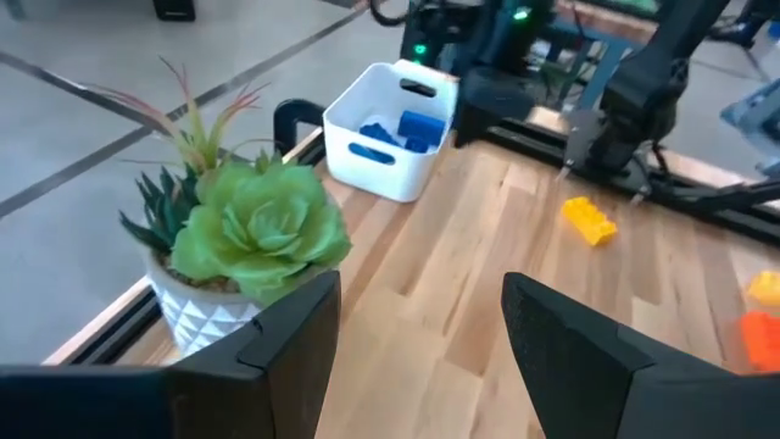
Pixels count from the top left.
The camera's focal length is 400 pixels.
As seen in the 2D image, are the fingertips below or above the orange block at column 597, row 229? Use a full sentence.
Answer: In the 2D image, the fingertips are below the orange block at column 597, row 229.
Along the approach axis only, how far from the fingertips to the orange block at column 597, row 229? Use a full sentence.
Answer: The orange block at column 597, row 229 lies ahead of the gripper tips, along the gripper axis, by 35.8cm.
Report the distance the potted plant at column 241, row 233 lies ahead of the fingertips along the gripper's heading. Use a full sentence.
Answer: Projected onto the approach axis, the distance from the fingertips to the potted plant at column 241, row 233 comes to 10.8cm.
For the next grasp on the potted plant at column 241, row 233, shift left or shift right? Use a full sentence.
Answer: With the gripper as reference, the potted plant at column 241, row 233 sits to the left.
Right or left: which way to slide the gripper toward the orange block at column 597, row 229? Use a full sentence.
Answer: From the hand's current position, the orange block at column 597, row 229 is to the right.
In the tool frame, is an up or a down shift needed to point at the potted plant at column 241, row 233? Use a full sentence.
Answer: For pointing at the potted plant at column 241, row 233, the required vertical shift in gripper coordinates is down.
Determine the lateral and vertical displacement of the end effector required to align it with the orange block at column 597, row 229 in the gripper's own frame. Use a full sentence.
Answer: In gripper coordinates, pointing the fingers straight at the orange block at column 597, row 229 calls for a shift of 24.2cm right and 11.8cm down.
